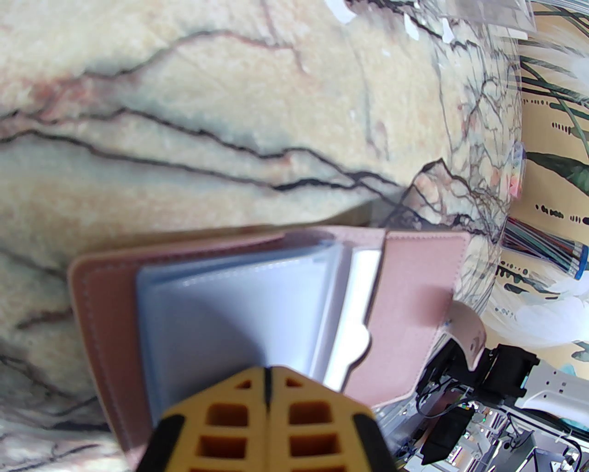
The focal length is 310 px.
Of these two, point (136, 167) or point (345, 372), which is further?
point (345, 372)

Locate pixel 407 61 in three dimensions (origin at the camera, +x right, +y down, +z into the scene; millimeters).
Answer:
(62, -73, 111)

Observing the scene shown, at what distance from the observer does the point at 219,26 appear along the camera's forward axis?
0.203ft

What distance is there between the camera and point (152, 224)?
0.068 meters

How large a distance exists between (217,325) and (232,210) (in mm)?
30

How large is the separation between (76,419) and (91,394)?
0.013 meters

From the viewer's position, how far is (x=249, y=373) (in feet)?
0.269

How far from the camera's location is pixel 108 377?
64 mm

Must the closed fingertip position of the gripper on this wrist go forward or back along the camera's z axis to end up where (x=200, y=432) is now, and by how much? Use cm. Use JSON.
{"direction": "back", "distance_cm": 3.7}

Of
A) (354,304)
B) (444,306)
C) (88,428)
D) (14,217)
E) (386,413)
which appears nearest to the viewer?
(14,217)

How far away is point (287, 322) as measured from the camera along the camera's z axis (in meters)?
0.093

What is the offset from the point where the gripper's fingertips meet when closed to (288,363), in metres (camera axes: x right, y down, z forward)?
(0.013, 0.002, 0.008)

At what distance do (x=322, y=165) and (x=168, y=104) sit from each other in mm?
52

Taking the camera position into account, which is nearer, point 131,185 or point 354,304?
point 131,185

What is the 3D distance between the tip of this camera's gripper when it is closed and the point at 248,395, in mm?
21

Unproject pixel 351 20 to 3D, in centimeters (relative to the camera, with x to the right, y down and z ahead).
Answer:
(2.9, -7.2, 8.5)

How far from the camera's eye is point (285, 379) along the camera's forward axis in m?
0.079

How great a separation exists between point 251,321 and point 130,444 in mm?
60

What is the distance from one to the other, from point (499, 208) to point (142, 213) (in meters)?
0.444

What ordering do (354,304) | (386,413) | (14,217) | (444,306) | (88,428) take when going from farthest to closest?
(386,413) > (444,306) > (354,304) > (88,428) > (14,217)

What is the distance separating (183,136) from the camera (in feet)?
0.217

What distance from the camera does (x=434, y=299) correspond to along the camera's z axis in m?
0.125

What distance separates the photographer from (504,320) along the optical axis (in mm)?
528

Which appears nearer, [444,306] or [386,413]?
[444,306]

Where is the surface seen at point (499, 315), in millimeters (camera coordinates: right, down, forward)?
(555, 213, 540)

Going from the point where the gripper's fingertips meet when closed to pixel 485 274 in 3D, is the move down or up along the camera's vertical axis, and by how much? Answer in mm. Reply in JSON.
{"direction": "down", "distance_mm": 31}
